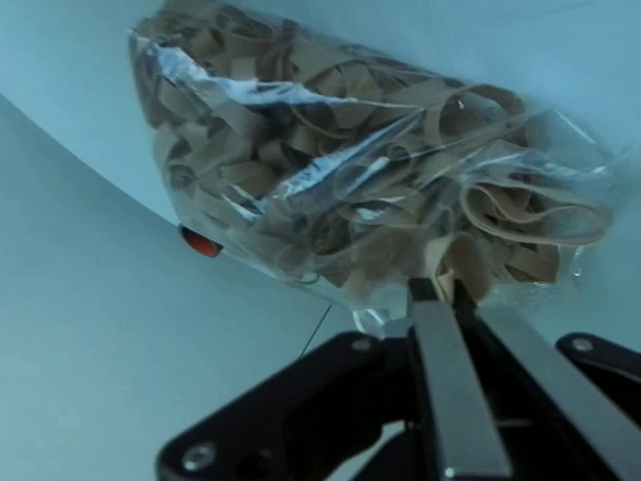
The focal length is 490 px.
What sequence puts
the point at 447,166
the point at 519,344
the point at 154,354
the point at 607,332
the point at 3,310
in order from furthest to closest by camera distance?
the point at 154,354 > the point at 3,310 > the point at 607,332 > the point at 447,166 > the point at 519,344

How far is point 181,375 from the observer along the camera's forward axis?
64.7 cm

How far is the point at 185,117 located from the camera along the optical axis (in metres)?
0.269

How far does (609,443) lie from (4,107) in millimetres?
644

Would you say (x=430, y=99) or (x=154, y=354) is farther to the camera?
(x=154, y=354)

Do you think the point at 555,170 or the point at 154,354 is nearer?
the point at 555,170

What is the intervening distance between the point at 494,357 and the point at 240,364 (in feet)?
1.966

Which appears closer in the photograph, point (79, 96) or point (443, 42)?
point (443, 42)

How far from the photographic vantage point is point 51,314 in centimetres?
59.3

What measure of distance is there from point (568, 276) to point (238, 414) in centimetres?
28.2

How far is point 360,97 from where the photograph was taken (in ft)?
0.769

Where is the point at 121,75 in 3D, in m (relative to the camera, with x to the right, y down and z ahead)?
(-0.160, -0.133, 0.406)

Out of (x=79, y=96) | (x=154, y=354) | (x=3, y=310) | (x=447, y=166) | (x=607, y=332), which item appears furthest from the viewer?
(x=154, y=354)

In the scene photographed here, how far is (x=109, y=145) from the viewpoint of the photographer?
0.508 metres

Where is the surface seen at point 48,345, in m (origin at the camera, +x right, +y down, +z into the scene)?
(-0.315, 0.122, 0.589)

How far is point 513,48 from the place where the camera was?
230 millimetres

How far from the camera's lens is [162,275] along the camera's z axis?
0.656 metres

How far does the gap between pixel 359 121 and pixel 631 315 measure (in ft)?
0.736

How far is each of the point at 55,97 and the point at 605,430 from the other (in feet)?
1.762

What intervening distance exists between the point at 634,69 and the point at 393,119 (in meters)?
0.108

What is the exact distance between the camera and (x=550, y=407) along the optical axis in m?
0.090

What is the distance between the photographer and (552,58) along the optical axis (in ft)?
0.733

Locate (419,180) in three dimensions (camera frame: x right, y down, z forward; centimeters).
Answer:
(4.6, -2.8, 22.7)
